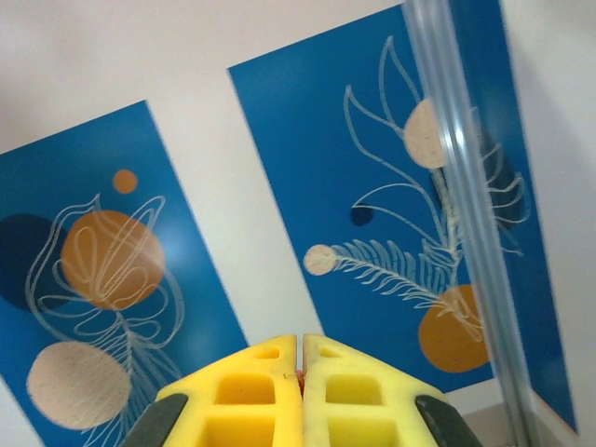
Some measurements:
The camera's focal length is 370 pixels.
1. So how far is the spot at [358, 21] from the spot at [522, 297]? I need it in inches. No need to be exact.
About 18 in.
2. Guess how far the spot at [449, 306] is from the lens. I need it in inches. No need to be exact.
About 23 in.
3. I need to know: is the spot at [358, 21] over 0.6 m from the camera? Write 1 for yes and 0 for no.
0
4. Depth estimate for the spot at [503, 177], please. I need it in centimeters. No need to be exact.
About 46 cm.
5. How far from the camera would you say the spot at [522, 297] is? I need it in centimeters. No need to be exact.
About 52 cm.
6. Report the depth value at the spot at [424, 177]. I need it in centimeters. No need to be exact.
About 54 cm.
